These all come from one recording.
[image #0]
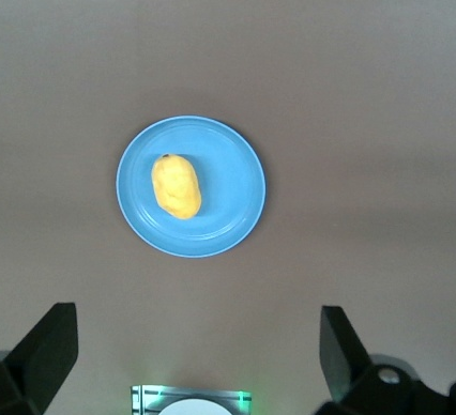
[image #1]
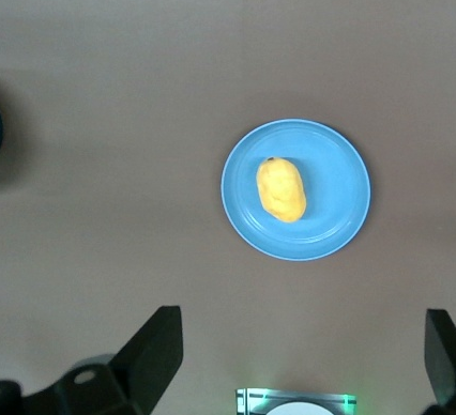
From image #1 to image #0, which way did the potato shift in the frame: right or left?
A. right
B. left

B

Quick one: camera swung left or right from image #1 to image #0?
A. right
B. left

A

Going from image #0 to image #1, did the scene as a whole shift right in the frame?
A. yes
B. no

A

